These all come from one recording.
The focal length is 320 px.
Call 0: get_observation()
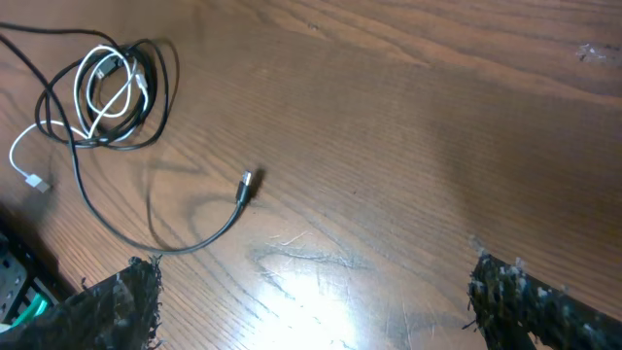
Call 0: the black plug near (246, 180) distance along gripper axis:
21.4 cm
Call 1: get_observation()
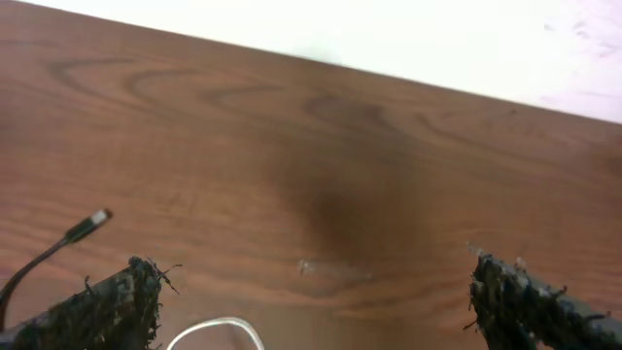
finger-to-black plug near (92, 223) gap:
32.5 cm
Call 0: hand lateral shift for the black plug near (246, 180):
Left by 6.3 cm
